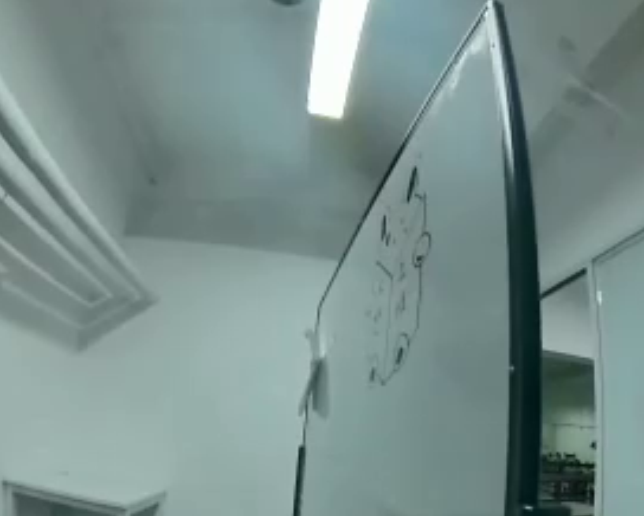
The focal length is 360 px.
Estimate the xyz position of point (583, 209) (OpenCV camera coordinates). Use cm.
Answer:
(174.9, -45.6, 216.8)

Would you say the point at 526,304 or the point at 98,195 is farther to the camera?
the point at 98,195

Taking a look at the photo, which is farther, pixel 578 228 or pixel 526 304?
pixel 578 228

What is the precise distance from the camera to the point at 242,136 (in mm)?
3030

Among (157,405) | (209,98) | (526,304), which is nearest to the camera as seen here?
(526,304)

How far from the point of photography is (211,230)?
2.982 metres

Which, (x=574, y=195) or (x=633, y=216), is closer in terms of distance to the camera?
(x=633, y=216)

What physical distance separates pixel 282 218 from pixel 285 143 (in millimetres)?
606

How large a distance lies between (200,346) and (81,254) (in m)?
0.978

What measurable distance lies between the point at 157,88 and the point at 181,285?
1.435 m

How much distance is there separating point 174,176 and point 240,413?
2128 millimetres

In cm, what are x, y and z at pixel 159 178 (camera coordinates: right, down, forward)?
(-139.7, -73.4, 322.7)

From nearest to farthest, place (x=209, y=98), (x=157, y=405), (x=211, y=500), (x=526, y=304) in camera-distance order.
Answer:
(x=526, y=304)
(x=211, y=500)
(x=157, y=405)
(x=209, y=98)

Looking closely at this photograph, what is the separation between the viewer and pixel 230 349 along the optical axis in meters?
2.501

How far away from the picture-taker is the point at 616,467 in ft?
3.964

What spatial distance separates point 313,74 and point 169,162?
6.290 ft

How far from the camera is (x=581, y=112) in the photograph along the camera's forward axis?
2322mm

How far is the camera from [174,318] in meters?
2.600

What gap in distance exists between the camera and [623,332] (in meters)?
1.505

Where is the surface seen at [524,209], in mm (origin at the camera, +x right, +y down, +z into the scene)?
(152, -46, 259)

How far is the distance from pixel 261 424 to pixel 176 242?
5.178ft

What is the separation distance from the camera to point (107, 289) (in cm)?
254.7

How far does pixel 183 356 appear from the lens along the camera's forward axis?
246.4cm
